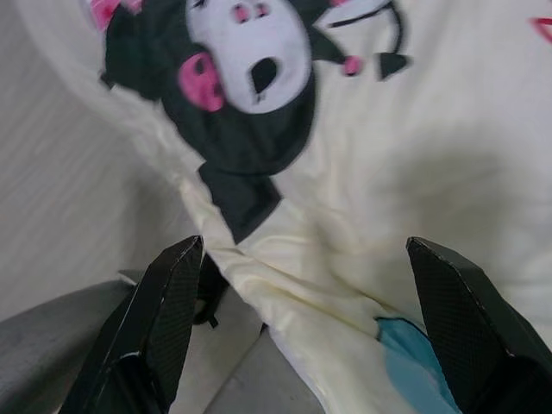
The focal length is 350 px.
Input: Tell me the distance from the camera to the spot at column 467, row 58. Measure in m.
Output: 0.162 meters
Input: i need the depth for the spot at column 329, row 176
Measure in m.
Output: 0.196 meters
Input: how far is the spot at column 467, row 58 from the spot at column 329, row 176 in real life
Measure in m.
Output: 0.086 meters
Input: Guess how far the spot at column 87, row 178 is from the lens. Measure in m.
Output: 0.780 meters
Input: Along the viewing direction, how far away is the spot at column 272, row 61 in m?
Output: 0.189 meters
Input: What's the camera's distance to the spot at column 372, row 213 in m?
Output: 0.193 meters
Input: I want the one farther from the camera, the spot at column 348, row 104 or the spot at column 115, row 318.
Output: The spot at column 348, row 104
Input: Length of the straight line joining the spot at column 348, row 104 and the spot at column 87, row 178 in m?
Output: 0.753 meters
